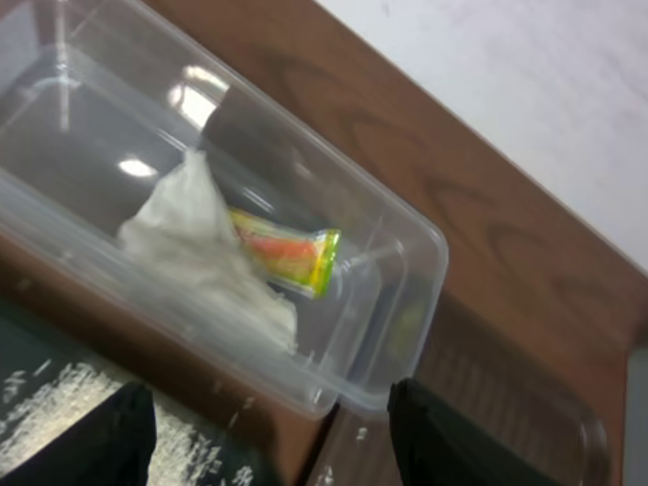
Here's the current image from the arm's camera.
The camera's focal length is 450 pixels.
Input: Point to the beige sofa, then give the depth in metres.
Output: Not in view.
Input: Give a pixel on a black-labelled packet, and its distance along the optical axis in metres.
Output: Not in view.
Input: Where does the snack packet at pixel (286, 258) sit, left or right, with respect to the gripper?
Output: Right.
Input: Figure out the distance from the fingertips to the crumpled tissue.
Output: 0.206 metres.
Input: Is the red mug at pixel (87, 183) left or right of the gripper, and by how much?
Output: No red mug visible.
